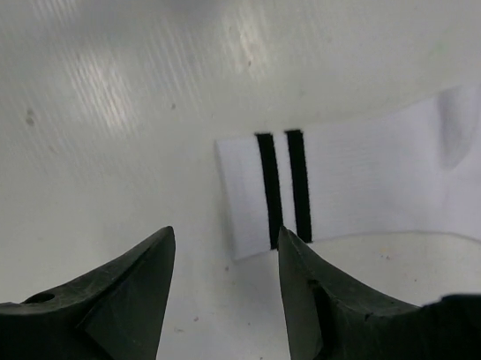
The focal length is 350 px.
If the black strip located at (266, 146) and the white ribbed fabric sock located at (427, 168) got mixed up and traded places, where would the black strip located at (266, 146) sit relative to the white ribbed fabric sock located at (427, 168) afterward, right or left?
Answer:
right
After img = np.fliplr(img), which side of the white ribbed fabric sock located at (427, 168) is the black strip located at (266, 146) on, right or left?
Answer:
right
